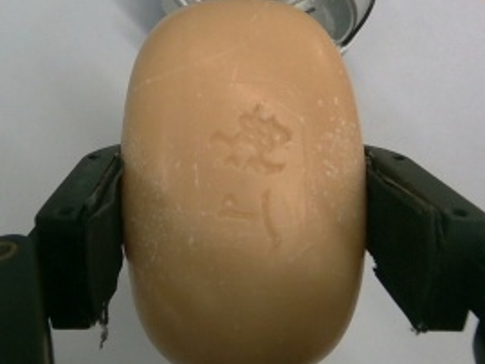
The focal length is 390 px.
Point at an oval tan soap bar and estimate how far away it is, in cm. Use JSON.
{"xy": [244, 184], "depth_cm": 7.1}
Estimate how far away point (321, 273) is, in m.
0.074
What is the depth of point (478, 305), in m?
0.067
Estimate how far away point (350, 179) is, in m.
0.078
